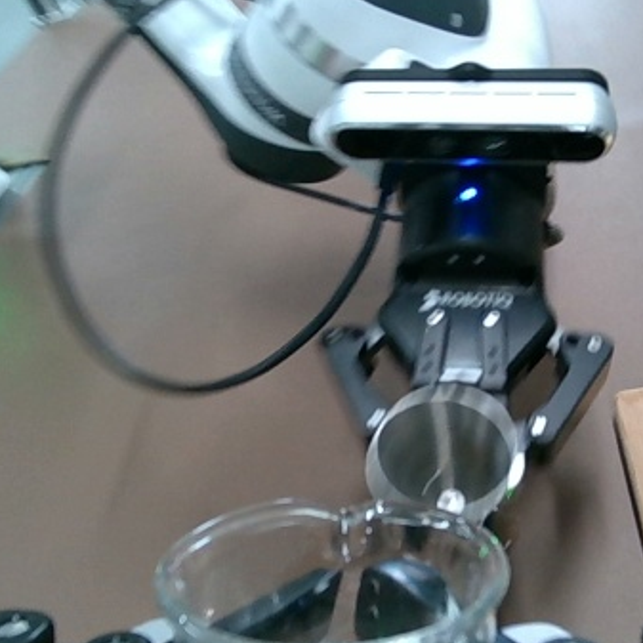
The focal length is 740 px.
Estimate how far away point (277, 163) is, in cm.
39.2
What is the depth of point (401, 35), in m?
0.32
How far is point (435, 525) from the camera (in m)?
0.14
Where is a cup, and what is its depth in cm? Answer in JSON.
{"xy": [336, 628], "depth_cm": 13.3}
